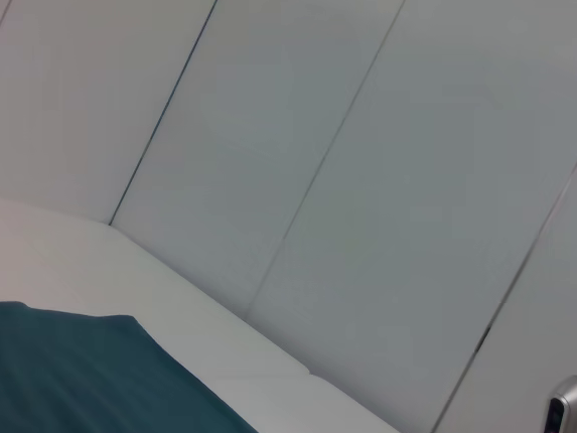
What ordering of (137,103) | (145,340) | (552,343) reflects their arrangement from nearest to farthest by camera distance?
(145,340)
(552,343)
(137,103)

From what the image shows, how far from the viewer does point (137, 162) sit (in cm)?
125.9

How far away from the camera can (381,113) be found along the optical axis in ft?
3.438

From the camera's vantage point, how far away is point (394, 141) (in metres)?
1.030

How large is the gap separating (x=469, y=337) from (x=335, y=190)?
32.5 centimetres

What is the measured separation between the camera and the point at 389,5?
3.514ft

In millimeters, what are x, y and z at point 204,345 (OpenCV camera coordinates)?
(-116, 180, 846)

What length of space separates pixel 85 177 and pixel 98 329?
0.545 meters

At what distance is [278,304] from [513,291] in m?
0.387

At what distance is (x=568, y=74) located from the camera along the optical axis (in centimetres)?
92.6

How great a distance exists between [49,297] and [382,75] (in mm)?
647

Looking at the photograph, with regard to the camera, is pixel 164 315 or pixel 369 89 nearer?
pixel 164 315

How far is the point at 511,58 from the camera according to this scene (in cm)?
96.6

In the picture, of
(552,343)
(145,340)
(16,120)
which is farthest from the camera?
(16,120)

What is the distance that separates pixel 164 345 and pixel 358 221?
413 mm

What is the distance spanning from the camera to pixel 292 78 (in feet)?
3.724

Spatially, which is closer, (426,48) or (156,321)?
(156,321)

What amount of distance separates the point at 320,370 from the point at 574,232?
1.453 feet

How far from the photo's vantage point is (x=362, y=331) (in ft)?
3.284

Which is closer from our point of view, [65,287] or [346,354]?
[65,287]

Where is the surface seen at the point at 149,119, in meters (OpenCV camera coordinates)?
(-0.278, -0.195, 1.229)

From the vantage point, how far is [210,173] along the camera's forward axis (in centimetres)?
118.5

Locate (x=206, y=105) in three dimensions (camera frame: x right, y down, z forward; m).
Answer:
(-0.161, -0.220, 1.212)
